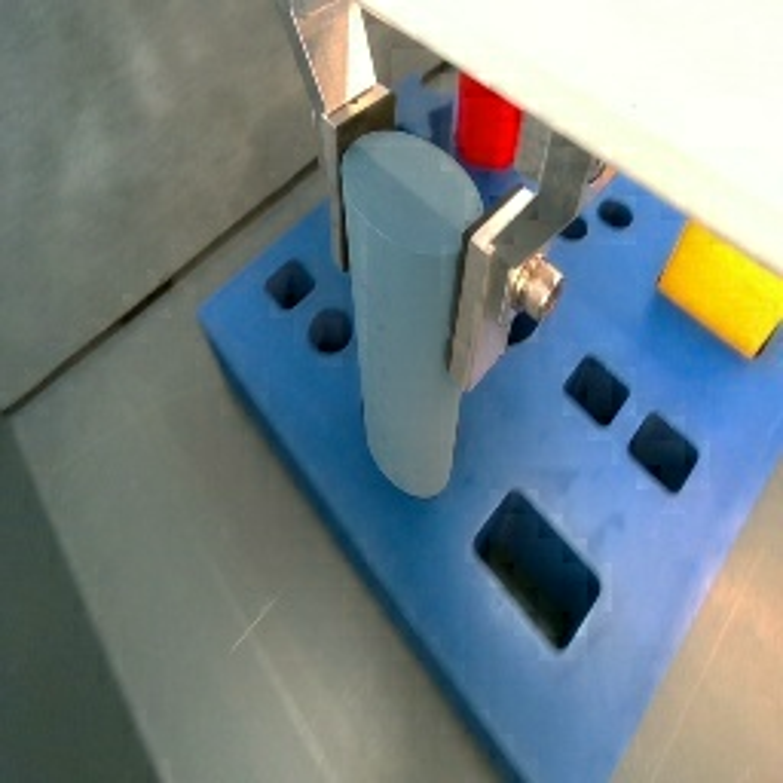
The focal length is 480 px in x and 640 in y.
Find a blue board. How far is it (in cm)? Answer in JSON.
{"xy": [628, 549], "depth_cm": 18.1}
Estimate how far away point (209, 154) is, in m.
0.32
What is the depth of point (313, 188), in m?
0.35
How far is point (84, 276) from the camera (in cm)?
29.4
